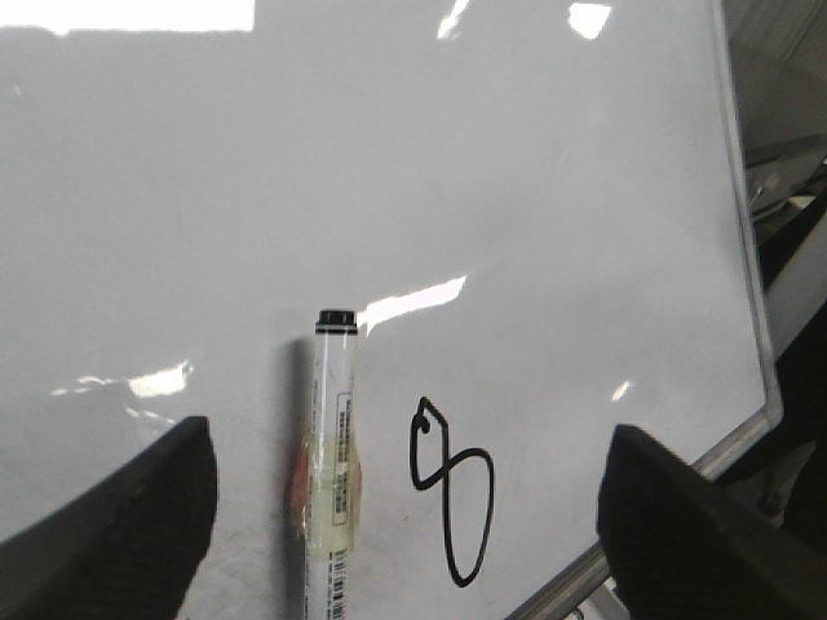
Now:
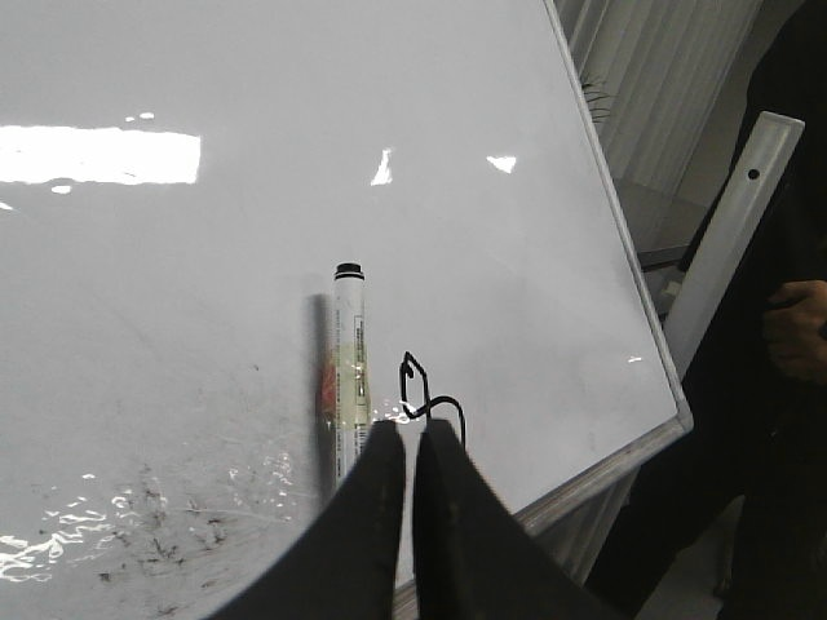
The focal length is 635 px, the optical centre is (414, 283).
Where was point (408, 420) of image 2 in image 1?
[417, 494]
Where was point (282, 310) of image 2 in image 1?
[239, 377]
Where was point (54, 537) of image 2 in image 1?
out of view
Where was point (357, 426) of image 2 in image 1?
[332, 556]
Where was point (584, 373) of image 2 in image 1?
[659, 378]
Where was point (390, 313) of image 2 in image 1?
[406, 348]
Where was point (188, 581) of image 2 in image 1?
out of view
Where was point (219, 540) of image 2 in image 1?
out of view
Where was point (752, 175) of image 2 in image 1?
out of view
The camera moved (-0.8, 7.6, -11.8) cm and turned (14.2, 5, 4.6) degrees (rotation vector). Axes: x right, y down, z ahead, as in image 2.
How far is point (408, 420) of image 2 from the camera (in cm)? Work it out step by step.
Same point in image 1: (417, 494)
Lens distortion: small
With the camera's turn undone = (417, 494) rotated by (-14.2, -5, -4.6) degrees = (384, 691)
Parallax in y = 691 − 420 = 271 px
Pixels from centre = 691 − 283 = 408 px
Depth = (focal length × move down − pixels from centre × move ahead) ÷ parallax = (635 × 7.6 − 408 × (-11.8)) ÷ 271 = (4826 − (-4814.4)) ÷ 271 = 9640.4 ÷ 271 = 35.6 cm
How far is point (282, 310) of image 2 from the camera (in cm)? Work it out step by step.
Same point in image 1: (239, 377)
Lens distortion: small
With the camera's turn undone = (239, 377) rotated by (-14.2, -5, -4.6) degrees = (177, 571)
Parallax in y = 571 − 310 = 261 px
Pixels from centre = 571 − 283 = 288 px
Depth = (focal length × move down − pixels from centre × move ahead) ÷ parallax = (635 × 7.6 − 288 × (-11.8)) ÷ 261 = (4826 − (-3398.4)) ÷ 261 = 8224.4 ÷ 261 = 31.5 cm
